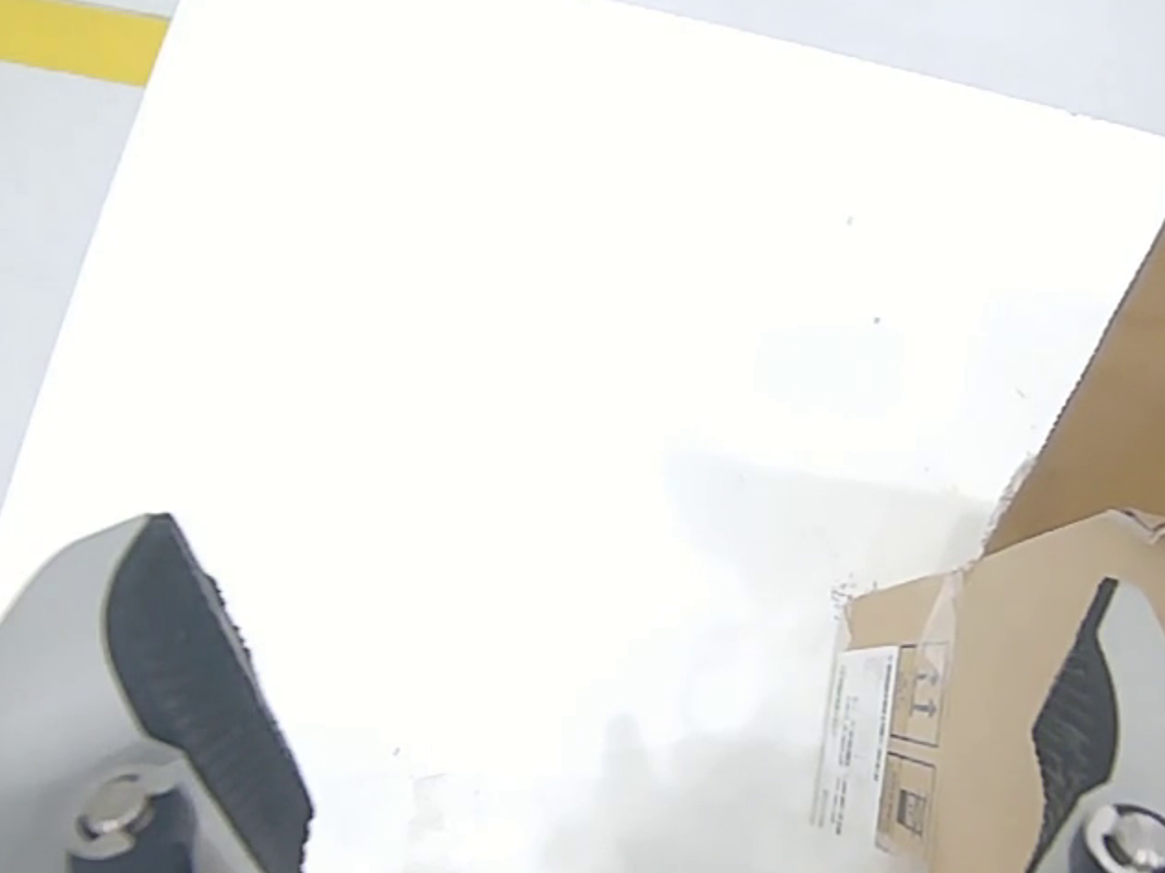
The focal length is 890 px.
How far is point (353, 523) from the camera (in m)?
0.417
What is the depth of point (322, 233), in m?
0.433
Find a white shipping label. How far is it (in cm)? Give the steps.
Location: (848, 800)
Edge pixels: (842, 835), (867, 648)
Size in the image = sqrt((867 - 842)^2 + (835 - 648)^2) = 189 px
True size: about 8.4 cm
Depth = focal length * true size / size in the image = 890 * 8.4 / 189 = 39.6 cm
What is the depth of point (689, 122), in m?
0.448
